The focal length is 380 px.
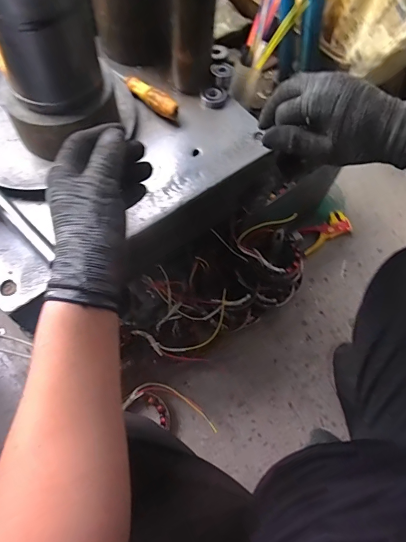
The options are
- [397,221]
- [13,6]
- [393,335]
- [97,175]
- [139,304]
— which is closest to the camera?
[97,175]

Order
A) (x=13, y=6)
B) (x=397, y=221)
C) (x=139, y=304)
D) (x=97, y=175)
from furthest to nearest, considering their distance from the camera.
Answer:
(x=397, y=221), (x=139, y=304), (x=13, y=6), (x=97, y=175)

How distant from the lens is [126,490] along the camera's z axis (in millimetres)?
308

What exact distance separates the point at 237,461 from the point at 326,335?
0.361 meters

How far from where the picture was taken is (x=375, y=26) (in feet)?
3.095

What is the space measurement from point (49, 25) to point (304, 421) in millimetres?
841

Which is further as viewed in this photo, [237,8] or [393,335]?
[237,8]

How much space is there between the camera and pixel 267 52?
0.651m

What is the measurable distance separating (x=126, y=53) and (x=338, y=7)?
777mm

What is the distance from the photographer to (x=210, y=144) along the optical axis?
57.5 cm

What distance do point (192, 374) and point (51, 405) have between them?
0.625 meters

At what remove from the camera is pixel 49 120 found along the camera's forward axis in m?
0.459

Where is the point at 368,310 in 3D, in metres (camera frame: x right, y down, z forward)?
(0.235, 0.057, 0.548)

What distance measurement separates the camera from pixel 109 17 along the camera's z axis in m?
0.587

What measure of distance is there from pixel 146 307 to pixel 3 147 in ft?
1.426

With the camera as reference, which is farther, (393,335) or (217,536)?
(393,335)

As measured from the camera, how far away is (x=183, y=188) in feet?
1.780

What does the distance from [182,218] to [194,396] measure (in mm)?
405

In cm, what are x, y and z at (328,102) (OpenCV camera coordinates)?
(12.1, -16.3, 36.8)

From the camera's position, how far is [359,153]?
38.5 cm

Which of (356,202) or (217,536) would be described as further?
(356,202)

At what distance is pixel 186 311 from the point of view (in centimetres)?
84.1

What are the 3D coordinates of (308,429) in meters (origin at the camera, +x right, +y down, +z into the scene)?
(0.229, 0.347, 0.834)
